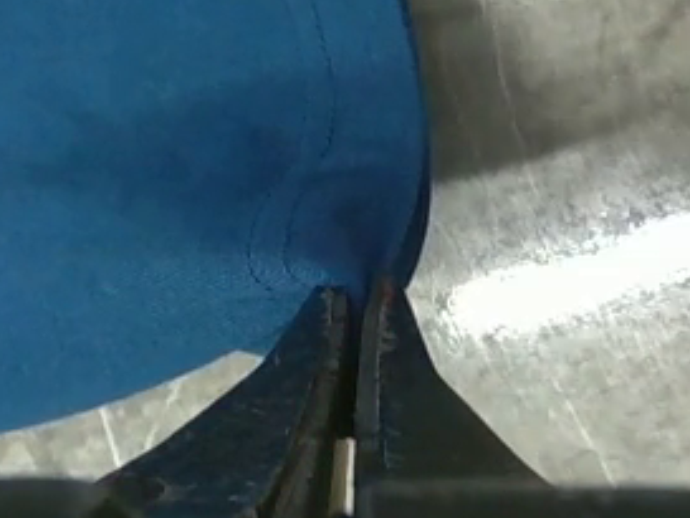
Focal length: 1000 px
> Depth to point 248,435, please.
1) 4 inches
2) 8 inches
3) 5 inches
1
> Give me the range from the camera to point 519,44.
1) 7 inches
2) 2 inches
3) 13 inches
4) 4 inches
1
> Could you tell me how far apart point 395,307 and point 334,125 really are?
1) 3 inches
2) 2 inches
1
> Depth-wise, point 34,36 or point 395,307: which comes first?
1) point 395,307
2) point 34,36
1
> I'd like the distance from the camera to point 334,125.
1) 4 inches
2) 8 inches
2
> Could you check which is nearer to the camera, point 468,21 or point 269,216?
1) point 468,21
2) point 269,216
1
> Estimate the distance that separates point 248,435 and point 269,216.
1) 5 inches
2) 11 inches
1
